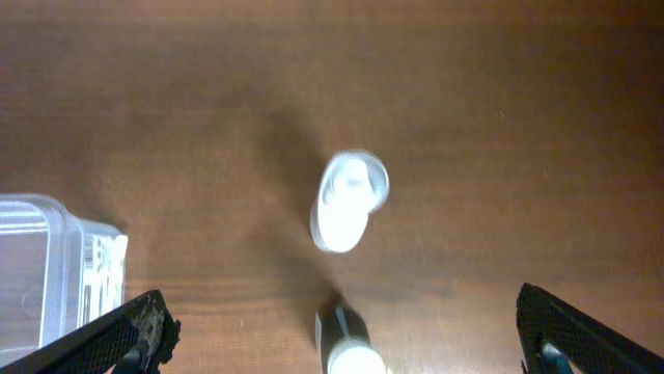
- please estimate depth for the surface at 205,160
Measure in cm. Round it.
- 30 cm
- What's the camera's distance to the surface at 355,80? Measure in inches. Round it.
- 13 in
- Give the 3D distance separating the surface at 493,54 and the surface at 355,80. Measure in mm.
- 153 mm
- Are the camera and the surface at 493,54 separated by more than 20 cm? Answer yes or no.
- yes
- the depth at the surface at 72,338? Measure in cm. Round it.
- 7 cm
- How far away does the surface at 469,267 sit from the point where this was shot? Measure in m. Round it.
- 0.30 m
